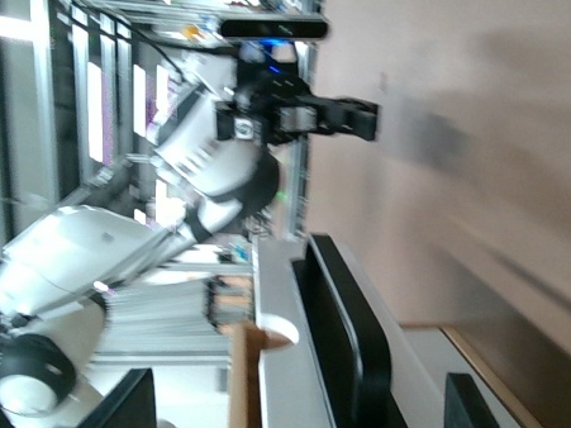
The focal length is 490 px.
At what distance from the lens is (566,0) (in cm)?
28.8

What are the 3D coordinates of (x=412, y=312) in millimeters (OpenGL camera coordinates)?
(147, -114, -557)

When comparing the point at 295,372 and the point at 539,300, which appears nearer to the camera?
the point at 295,372

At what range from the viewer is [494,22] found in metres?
0.382

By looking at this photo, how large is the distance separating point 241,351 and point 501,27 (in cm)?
32.6

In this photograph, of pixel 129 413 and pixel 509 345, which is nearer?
pixel 129 413

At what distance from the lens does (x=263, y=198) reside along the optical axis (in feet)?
1.732

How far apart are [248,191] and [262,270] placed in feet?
0.603

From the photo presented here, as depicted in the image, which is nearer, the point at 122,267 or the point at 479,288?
the point at 479,288

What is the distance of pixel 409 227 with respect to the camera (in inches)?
22.73

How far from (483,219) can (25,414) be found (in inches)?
21.65

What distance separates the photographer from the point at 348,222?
909 millimetres

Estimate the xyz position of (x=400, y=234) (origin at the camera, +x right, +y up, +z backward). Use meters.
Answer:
(0.146, -0.026, -0.609)

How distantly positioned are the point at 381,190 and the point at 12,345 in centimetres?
49.5

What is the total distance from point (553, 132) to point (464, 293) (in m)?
0.180

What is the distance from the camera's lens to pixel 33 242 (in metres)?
0.606

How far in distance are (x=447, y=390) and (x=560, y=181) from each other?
21.1 cm

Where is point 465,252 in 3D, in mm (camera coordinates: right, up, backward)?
(162, -35, -427)

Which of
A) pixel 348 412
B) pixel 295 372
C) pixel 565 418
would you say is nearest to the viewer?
pixel 348 412

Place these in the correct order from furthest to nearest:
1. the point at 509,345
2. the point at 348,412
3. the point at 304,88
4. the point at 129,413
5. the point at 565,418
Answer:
the point at 304,88 > the point at 509,345 > the point at 565,418 > the point at 348,412 > the point at 129,413

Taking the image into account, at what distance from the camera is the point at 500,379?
1.182 ft

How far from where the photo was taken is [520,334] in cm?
33.2

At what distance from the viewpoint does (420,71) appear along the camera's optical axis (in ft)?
1.820
